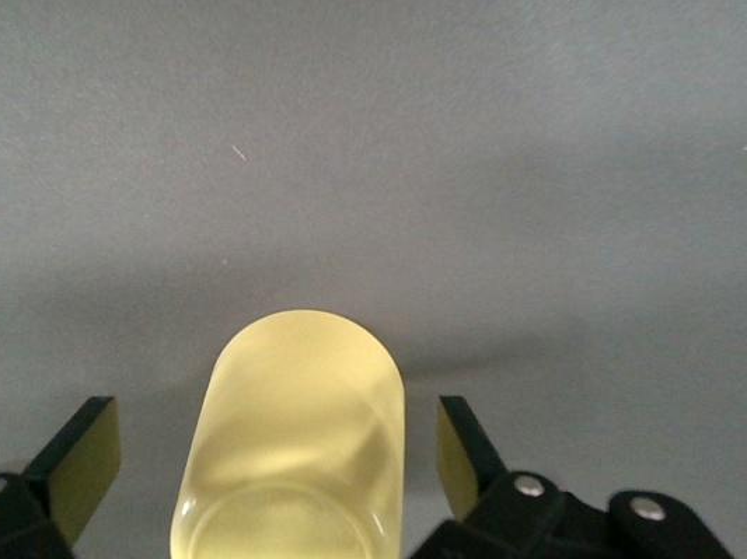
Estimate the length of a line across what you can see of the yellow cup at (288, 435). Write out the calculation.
Physical span ≈ 6.1 cm
Edge pixels: (195, 435), (402, 435)
Span in the image = 402 - 195 = 207 px
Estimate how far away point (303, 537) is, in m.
0.126
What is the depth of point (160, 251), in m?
0.206
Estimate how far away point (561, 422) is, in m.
0.209
